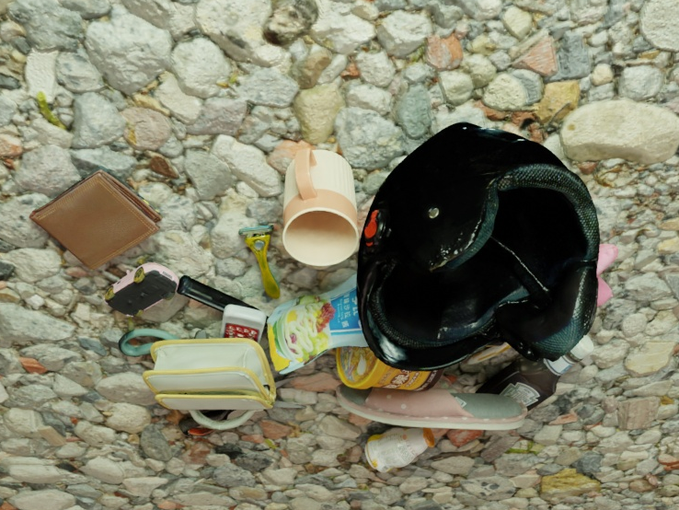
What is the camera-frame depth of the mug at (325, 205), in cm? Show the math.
Edge pixels: (324, 150), (319, 268)
True span across the view ≈ 13.0 cm
Span in the image = sqrt((324 - 319)^2 + (268 - 150)^2) = 118 px
Focal length ≈ 840 px
Distance from the camera = focal length * true span / span in the image = 840 * 13.0 / 118 = 92.5 cm
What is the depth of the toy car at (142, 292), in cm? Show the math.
Edge pixels: (109, 306), (176, 273)
True span across the view ≈ 9.5 cm
Span in the image = sqrt((176 - 109)^2 + (306 - 273)^2) = 75 px
Distance from the camera = focal length * true span / span in the image = 840 * 9.5 / 75 = 106.4 cm
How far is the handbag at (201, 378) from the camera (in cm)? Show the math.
Edge pixels: (144, 381), (275, 381)
True span across the view ≈ 18.0 cm
Span in the image = 275 - 144 = 131 px
Distance from the camera = focal length * true span / span in the image = 840 * 18.0 / 131 = 115.4 cm
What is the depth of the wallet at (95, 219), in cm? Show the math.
Edge pixels: (30, 215), (160, 220)
True span across the view ≈ 15.3 cm
Span in the image = sqrt((160 - 30)^2 + (220 - 215)^2) = 130 px
Distance from the camera = focal length * true span / span in the image = 840 * 15.3 / 130 = 98.9 cm
